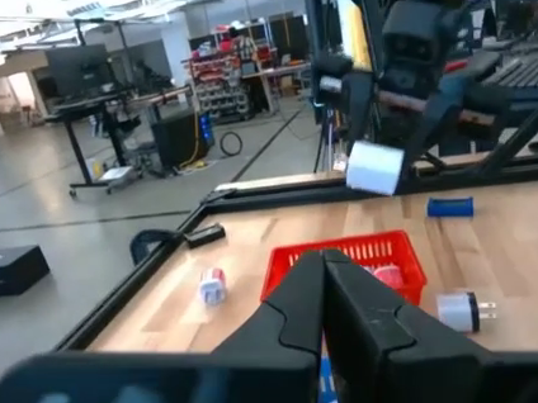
Should the white block at (x=374, y=159) be moved right or left so that it lands in the horizontal middle of the photo? Answer: left
Is the white block at (x=374, y=159) too wide to fit in a gripper that opens to 30 millimeters? Answer yes or no. Answer: yes
